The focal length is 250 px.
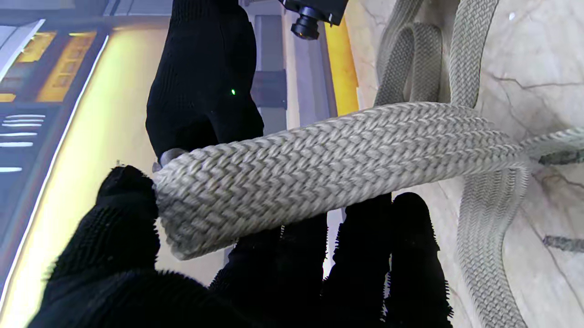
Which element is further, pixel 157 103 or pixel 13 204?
pixel 13 204

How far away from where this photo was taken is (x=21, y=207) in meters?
0.44

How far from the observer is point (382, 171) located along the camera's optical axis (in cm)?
8.6

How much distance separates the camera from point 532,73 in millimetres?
173

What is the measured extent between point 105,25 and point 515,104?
875 millimetres

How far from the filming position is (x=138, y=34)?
64.5 centimetres

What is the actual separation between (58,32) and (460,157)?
92.9cm

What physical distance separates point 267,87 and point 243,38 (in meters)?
0.46

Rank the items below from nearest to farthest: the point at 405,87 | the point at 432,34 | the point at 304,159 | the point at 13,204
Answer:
the point at 304,159 → the point at 432,34 → the point at 405,87 → the point at 13,204

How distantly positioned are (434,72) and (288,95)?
350 mm

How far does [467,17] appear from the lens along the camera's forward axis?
0.20m

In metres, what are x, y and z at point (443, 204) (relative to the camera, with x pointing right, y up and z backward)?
(0.184, -0.037, -0.289)

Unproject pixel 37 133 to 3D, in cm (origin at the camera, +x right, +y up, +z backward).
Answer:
(-50.5, 7.9, -50.1)

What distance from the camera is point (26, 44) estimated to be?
0.61m

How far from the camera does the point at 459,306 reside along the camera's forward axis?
0.27 m

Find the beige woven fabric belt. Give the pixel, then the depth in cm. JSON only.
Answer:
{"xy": [319, 159], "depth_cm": 8.5}

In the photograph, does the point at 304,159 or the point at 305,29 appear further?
the point at 305,29

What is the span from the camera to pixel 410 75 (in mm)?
308
